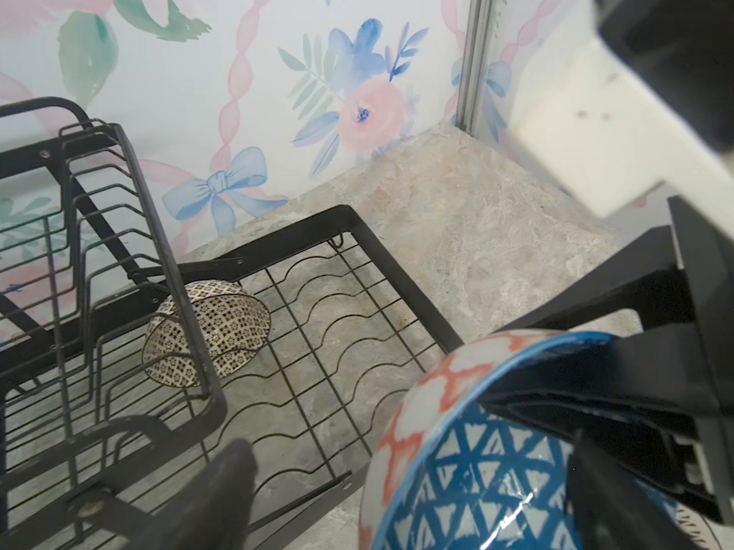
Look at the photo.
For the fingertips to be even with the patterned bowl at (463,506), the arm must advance 2.8 cm.
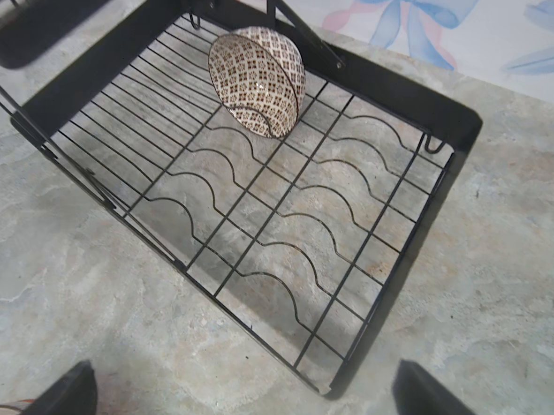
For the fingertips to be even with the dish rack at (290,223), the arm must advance 22.5 cm.
